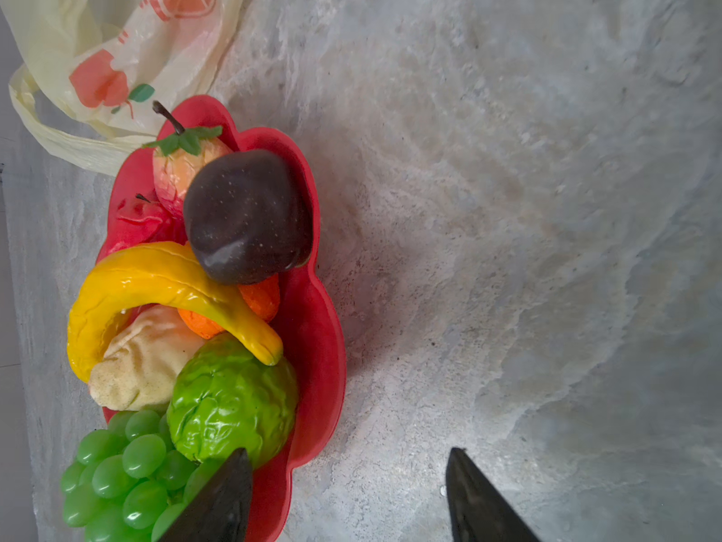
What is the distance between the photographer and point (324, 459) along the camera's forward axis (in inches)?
7.43

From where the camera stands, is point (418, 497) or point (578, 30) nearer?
point (578, 30)

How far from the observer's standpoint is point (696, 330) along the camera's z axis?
4.51 inches

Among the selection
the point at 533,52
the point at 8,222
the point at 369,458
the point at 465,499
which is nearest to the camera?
the point at 465,499

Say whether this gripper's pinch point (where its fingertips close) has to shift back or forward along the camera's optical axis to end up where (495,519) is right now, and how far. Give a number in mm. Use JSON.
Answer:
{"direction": "back", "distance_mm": 28}

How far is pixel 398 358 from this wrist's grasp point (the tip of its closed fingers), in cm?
8.0

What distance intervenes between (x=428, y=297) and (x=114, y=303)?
168 mm

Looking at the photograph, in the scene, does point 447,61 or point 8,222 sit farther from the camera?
point 8,222

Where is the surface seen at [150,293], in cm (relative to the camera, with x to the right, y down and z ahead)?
(-10.5, 1.1, 14.6)

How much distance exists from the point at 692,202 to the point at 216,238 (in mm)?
182

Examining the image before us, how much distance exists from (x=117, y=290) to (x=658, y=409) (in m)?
0.243

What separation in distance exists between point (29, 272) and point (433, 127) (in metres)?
0.706

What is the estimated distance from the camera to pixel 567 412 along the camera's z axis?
13.1cm

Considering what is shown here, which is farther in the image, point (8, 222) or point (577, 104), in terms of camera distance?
point (8, 222)

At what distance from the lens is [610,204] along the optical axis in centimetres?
12.8

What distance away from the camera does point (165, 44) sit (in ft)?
0.752

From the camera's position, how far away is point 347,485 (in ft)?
0.592

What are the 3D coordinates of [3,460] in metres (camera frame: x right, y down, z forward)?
(-0.646, 0.317, 0.501)

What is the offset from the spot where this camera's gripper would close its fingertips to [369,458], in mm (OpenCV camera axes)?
(8, 48, 82)

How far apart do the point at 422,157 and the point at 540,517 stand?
0.168m

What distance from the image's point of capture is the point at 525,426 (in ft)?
0.452

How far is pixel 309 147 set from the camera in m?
0.205

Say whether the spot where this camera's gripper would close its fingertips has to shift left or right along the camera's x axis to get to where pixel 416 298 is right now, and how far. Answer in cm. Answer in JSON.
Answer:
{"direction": "right", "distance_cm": 3.3}

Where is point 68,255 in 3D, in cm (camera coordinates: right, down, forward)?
(-41.7, -2.0, 41.5)

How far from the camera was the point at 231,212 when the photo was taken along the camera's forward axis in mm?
127

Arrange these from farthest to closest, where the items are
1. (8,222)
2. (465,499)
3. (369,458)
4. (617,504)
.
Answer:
(8,222) → (369,458) → (617,504) → (465,499)

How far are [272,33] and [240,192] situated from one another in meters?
0.161
